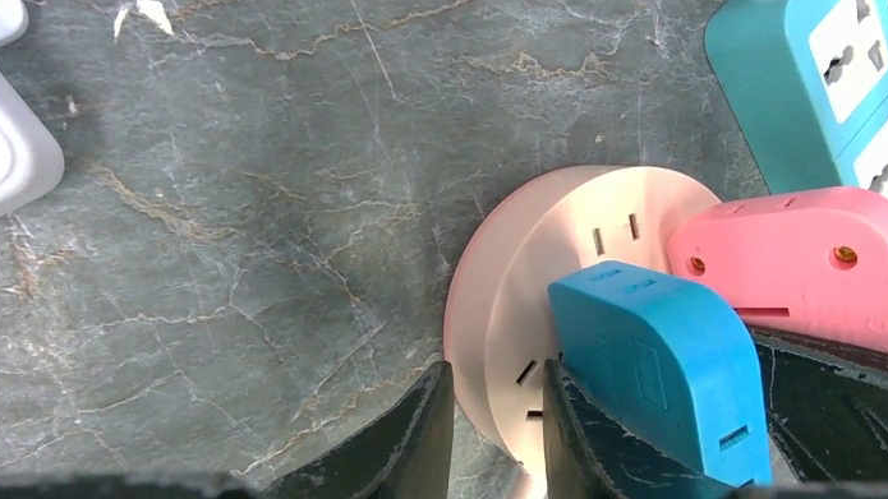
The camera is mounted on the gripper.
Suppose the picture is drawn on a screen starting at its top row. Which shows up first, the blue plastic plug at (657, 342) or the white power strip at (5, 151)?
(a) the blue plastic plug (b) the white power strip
(b)
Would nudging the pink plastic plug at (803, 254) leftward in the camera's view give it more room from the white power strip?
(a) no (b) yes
(a)
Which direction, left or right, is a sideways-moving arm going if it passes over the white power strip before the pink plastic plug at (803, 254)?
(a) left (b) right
(b)
